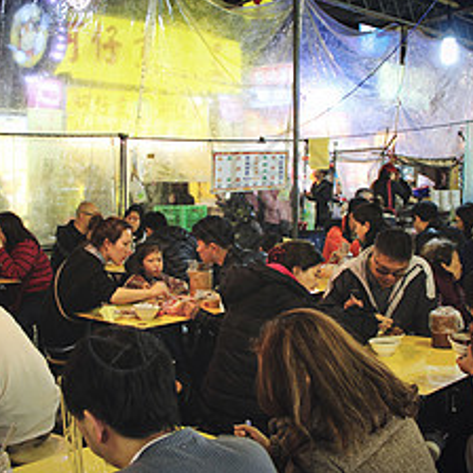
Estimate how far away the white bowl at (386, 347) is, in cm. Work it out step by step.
Opposite edges: (369, 342), (401, 341)
Physical size ≈ 19.2 cm
Size in the image = √((401 - 369)² + (342 - 341)²) = 32 px
Focal length ≈ 710 px
Distance from the camera = focal length × physical size / size in the image = 710 × 19.2 / 32 = 426.0 cm
